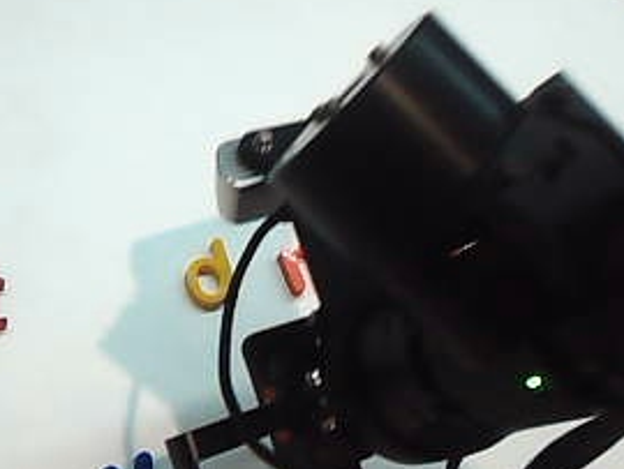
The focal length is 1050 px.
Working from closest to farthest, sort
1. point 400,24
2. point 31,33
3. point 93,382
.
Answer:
point 93,382 → point 31,33 → point 400,24

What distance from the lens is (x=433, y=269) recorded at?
0.26 meters

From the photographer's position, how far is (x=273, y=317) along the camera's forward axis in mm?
502

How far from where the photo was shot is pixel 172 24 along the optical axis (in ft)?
1.83

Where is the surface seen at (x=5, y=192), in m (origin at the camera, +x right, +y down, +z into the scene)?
(-0.142, -0.019, 0.486)

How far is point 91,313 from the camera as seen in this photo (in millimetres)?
474

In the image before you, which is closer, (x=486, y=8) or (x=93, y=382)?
(x=93, y=382)

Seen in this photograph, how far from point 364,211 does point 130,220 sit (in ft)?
0.86

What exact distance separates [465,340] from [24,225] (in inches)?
10.89

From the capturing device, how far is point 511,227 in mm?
243

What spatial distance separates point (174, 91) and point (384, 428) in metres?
0.26

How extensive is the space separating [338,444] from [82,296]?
0.17 metres

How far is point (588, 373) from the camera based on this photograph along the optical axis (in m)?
0.25

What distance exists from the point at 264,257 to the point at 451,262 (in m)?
0.26

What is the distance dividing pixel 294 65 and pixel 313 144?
12.80 inches

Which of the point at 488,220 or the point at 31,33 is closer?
the point at 488,220

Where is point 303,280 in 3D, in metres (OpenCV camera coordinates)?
(-0.004, 0.023, 0.515)

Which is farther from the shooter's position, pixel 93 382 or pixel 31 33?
pixel 31 33

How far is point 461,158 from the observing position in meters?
0.25

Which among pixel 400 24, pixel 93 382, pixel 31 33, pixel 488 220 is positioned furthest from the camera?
pixel 400 24

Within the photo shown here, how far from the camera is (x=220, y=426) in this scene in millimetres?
343

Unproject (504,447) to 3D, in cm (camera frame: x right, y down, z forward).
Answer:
(9.3, 10.3, 50.8)

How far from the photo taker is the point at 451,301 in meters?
0.26
